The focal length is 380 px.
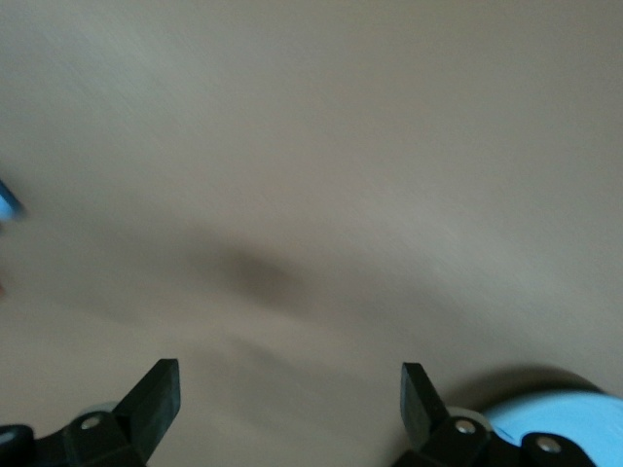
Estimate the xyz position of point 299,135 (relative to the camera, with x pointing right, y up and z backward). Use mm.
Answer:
(-8, 53, -198)

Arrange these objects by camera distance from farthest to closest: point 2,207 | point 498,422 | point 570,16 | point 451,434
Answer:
point 498,422 → point 570,16 → point 2,207 → point 451,434

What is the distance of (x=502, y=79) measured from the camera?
0.682 ft

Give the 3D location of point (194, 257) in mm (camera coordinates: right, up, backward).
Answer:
(-64, -10, -200)

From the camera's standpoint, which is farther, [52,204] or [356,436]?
[356,436]

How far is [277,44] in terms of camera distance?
0.189 meters

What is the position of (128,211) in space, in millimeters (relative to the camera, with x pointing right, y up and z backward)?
(-95, 13, -192)

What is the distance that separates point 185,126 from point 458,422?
173 mm

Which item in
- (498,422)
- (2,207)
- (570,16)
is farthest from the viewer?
(498,422)

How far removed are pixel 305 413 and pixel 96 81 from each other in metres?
0.210

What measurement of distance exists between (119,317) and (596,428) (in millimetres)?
300

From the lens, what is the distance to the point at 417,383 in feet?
0.428

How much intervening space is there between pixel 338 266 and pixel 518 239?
0.110 meters

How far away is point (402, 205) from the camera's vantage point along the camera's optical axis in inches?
8.31

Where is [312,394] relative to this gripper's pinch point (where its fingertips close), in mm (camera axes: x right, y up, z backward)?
(9, -30, -58)

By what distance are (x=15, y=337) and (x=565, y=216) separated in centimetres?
31.5

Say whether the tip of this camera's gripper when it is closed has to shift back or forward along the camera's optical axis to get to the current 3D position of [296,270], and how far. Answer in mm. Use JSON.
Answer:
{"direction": "forward", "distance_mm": 44}

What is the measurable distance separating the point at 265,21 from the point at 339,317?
161 mm

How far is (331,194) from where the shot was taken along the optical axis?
0.671 ft

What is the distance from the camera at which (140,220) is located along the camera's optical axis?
193 millimetres

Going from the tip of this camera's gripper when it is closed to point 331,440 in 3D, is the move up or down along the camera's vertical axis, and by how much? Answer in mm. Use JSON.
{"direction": "down", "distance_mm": 61}

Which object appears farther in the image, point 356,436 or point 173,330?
point 356,436

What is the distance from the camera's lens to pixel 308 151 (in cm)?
19.9

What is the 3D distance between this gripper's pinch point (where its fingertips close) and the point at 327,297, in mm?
60

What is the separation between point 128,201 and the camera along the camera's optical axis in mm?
191

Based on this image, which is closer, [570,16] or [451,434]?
[451,434]

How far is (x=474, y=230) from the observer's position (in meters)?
0.219
